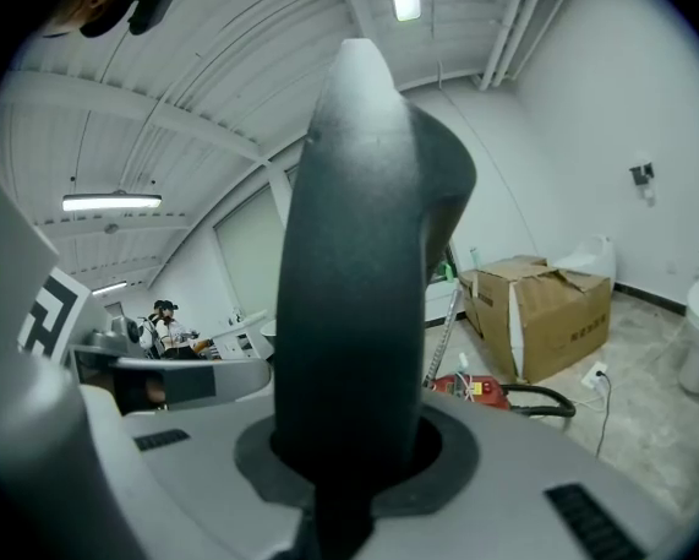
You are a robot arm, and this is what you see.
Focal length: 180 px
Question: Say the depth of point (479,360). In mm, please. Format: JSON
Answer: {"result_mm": 1134}

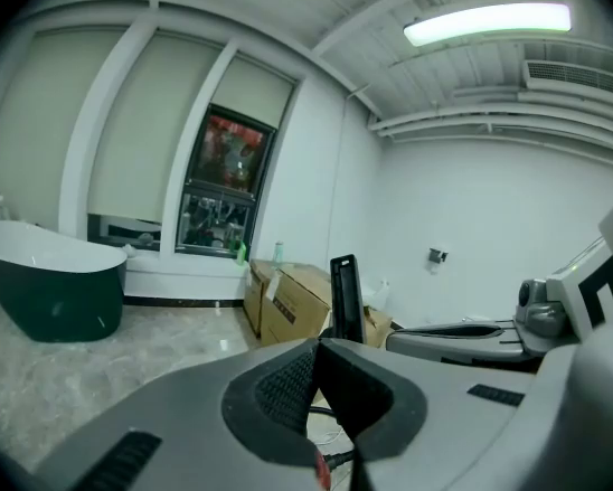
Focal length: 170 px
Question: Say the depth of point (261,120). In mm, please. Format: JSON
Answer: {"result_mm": 1505}

